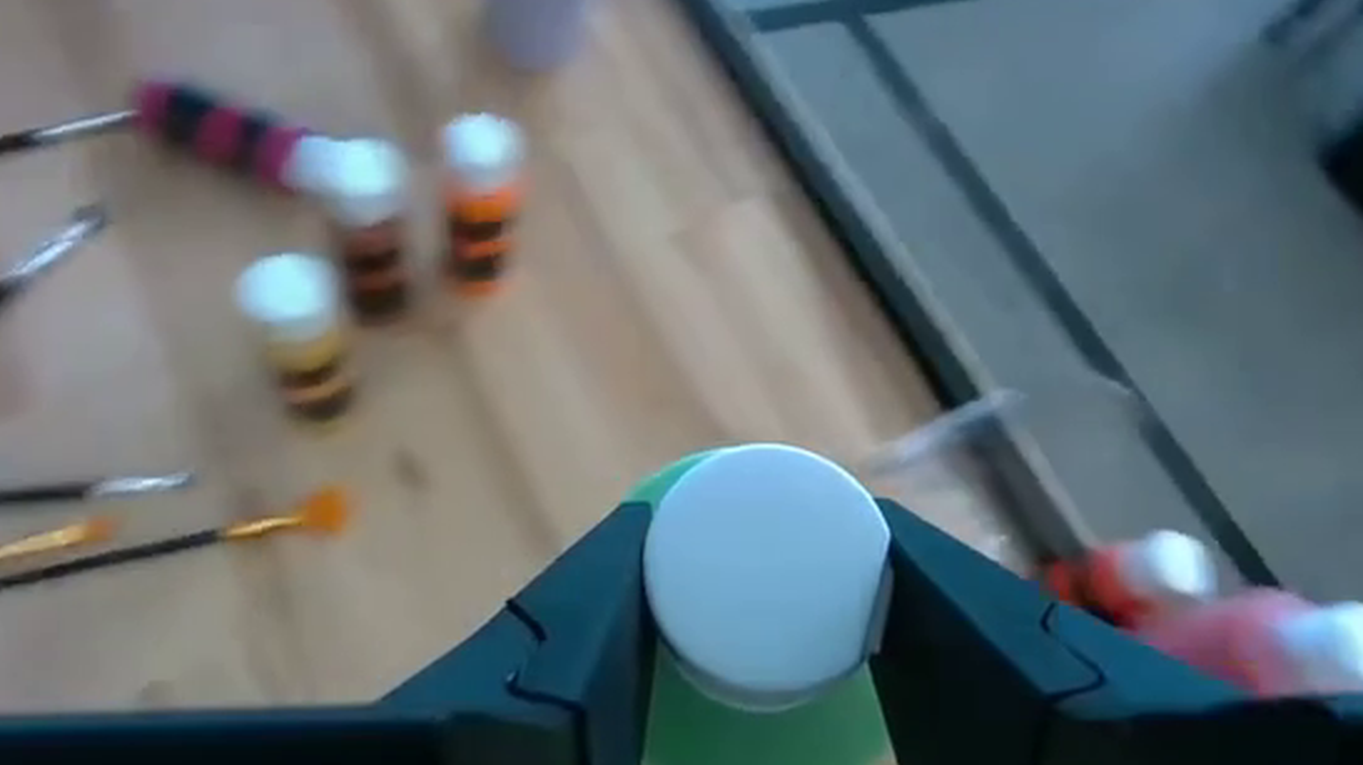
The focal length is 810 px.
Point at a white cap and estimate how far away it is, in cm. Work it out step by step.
Position in the image: (768, 527)
Endpoints: (744, 708), (781, 447)
Size in the image = sqrt((781 - 744)**2 + (708 - 447)**2) = 264 px
Physical size ~ 2.8 cm
Depth = focal length * physical size / size in the image = 810 * 2.8 / 264 = 8.6 cm
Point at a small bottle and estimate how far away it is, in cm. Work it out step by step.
Position in the image: (287, 287)
Endpoints: (264, 355), (341, 318)
Size in the image = sqrt((341 - 264)**2 + (355 - 318)**2) = 85 px
Physical size ~ 3.1 cm
Depth = focal length * physical size / size in the image = 810 * 3.1 / 85 = 29.5 cm
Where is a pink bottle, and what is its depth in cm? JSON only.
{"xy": [1274, 644], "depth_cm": 28.2}
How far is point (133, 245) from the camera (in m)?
0.383
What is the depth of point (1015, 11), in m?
2.160
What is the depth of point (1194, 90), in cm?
222.1
